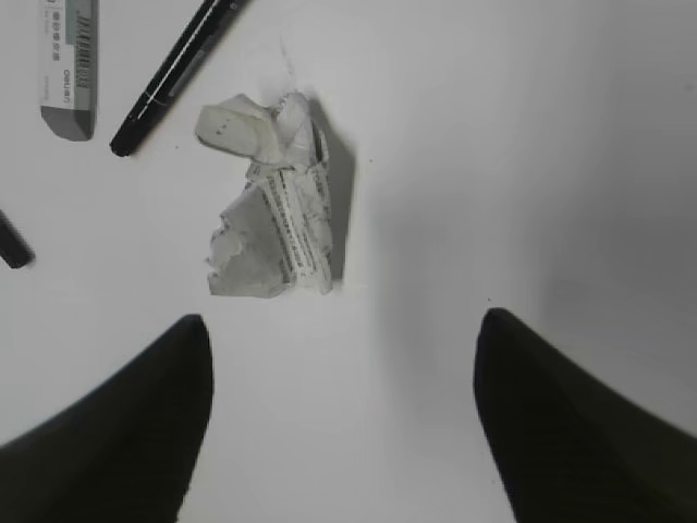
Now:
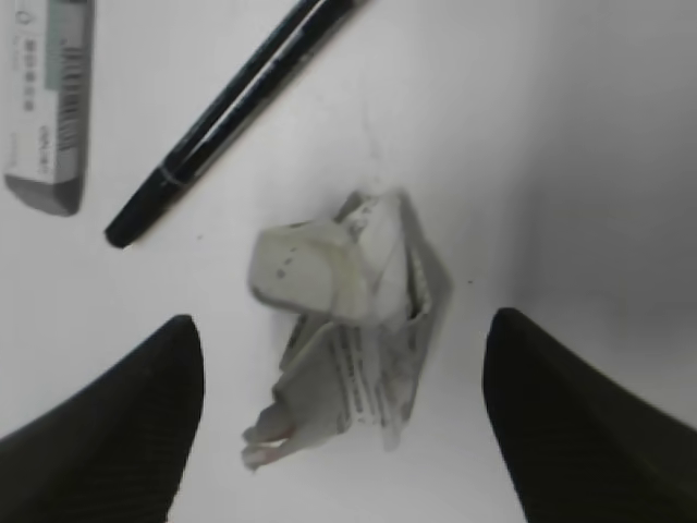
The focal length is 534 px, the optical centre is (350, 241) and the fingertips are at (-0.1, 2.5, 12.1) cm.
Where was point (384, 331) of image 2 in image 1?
[295, 173]
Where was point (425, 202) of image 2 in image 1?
[332, 103]
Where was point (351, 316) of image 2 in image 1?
[270, 161]
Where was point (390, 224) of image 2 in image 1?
[299, 109]
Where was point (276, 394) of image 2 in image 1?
[223, 220]
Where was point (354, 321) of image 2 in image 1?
[272, 165]
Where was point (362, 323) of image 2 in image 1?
[278, 166]
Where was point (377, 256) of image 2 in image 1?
[289, 128]
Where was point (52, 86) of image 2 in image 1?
[71, 42]
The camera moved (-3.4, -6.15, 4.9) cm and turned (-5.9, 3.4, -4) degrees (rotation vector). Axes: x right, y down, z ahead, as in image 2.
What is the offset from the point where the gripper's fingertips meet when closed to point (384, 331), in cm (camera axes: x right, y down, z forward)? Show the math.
Match in image 1: (295, 173)
Lens distortion: small
Without the rotation = (295, 173) rotated by (5.9, -3.4, 4) degrees = (268, 111)
Parallax in y = 111 − 331 = -220 px
Pixels from centre = 111 − 241 = -130 px
Depth = (focal length × move down − pixels from centre × move ahead) ÷ parallax = (534 × (-6.15) − (-130) × 4.9) ÷ (-220) = (-3284.1 − (-637)) ÷ (-220) = -2647.1 ÷ (-220) = 12.0 cm
Right of the camera = (x − centre x) × depth ÷ focal length = (384 − 350) × 12.0 ÷ 534 = 0.8 cm
Down from the camera = (y − centre y) × depth ÷ focal length = (331 − 241) × 12.0 ÷ 534 = 2.0 cm
Offset = (right, down, depth) − fingertips = (0.8, 2.0, 12.0) − (-0.1, 2.5, 12.1) = (0.9, -0.5, -0.1) cm
Would closing now pinch that exact spot? yes
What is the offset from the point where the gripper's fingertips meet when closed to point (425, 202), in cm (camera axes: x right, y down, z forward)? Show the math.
Match in image 1: (332, 103)
Lens distortion: small
Without the rotation = (332, 103) rotated by (5.9, -3.4, 4) degrees = (311, 40)
Parallax in y = 40 − 202 = -162 px
Pixels from centre = 40 − 241 = -201 px
Depth = (focal length × move down − pixels from centre × move ahead) ÷ parallax = (534 × (-6.15) − (-201) × 4.9) ÷ (-162) = (-3284.1 − (-984.9)) ÷ (-162) = -2299.2 ÷ (-162) = 14.2 cm
Right of the camera = (x − centre x) × depth ÷ focal length = (425 − 350) × 14.2 ÷ 534 = 2.0 cm
Down from the camera = (y − centre y) × depth ÷ focal length = (202 − 241) × 14.2 ÷ 534 = -1.0 cm
Offset = (right, down, depth) − fingertips = (2.0, -1.0, 14.2) − (-0.1, 2.5, 12.1) = (2.1, -3.5, 2.1) cm
Would closing now pinch that exact spot? no
